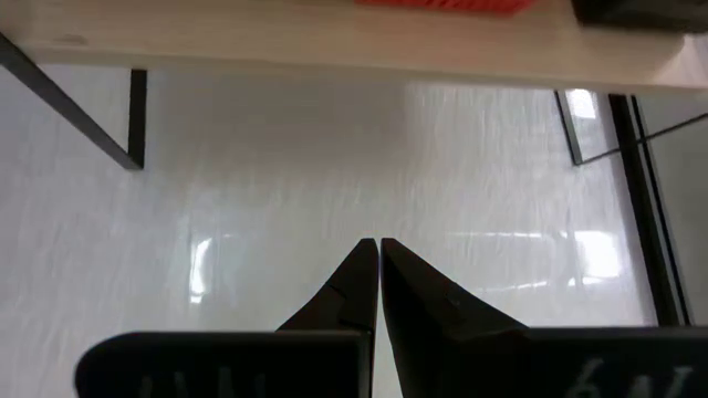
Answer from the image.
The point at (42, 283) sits 0.238 meters from the camera.
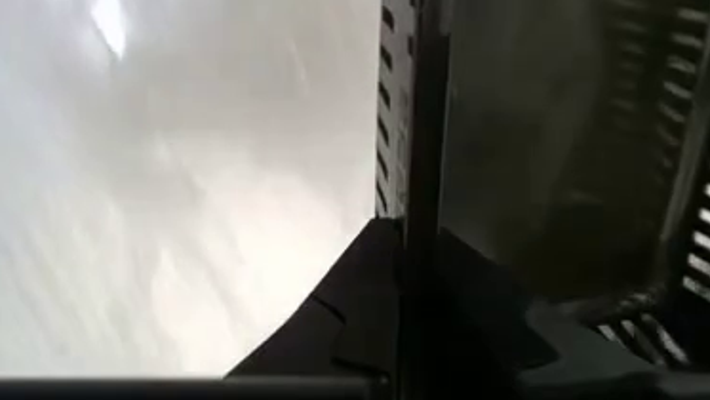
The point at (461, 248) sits 0.094 meters from the camera.
